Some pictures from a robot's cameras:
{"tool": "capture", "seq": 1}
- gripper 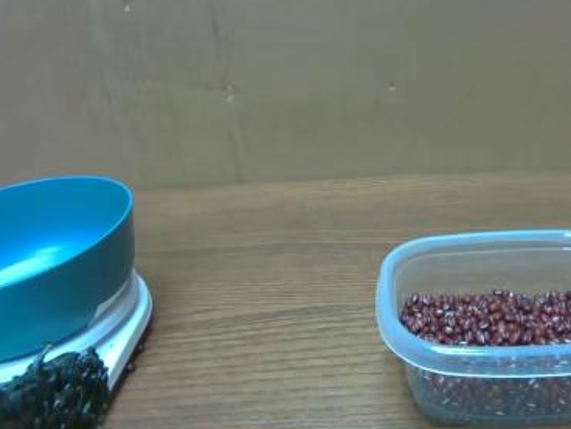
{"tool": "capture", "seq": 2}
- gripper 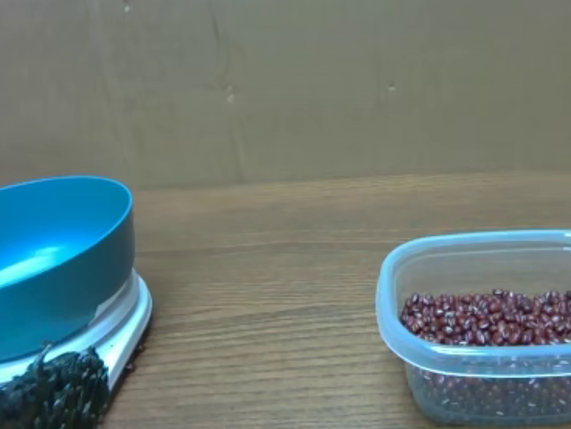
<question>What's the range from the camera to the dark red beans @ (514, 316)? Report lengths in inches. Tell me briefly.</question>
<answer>The estimated depth of the dark red beans @ (514, 316) from the camera is 11.9 in.</answer>
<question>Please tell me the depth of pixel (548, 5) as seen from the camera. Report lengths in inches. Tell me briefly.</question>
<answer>Relative to the camera, pixel (548, 5) sits at a depth of 19.5 in.</answer>
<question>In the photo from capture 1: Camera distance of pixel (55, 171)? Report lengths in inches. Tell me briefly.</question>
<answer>The range from the camera to pixel (55, 171) is 27.4 in.</answer>
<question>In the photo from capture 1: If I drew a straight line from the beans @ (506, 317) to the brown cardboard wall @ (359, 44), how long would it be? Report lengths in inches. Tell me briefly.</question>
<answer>The straight-line distance between the beans @ (506, 317) and the brown cardboard wall @ (359, 44) is 14.2 in.</answer>
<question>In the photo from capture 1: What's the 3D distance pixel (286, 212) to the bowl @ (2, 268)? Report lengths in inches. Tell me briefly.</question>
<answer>Straight-line distance, pixel (286, 212) to the bowl @ (2, 268): 10.4 in.</answer>
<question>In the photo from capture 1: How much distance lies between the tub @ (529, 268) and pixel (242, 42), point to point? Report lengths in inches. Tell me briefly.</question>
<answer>A string stretched from the tub @ (529, 268) to pixel (242, 42) would measure 15.7 in.</answer>
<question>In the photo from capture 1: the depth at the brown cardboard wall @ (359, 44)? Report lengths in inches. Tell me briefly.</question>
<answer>The camera is separated from the brown cardboard wall @ (359, 44) by 21.7 in.</answer>
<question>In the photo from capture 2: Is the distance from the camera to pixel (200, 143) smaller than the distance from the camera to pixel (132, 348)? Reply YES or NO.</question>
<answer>NO</answer>
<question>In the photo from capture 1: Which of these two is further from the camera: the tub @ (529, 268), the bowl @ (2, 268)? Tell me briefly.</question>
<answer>As for the tub @ (529, 268) and the bowl @ (2, 268), the farther away is the bowl.</answer>
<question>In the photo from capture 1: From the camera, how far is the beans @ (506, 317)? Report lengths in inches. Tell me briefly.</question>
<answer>In camera coordinates, the beans @ (506, 317) has a depth of 11.9 in.</answer>
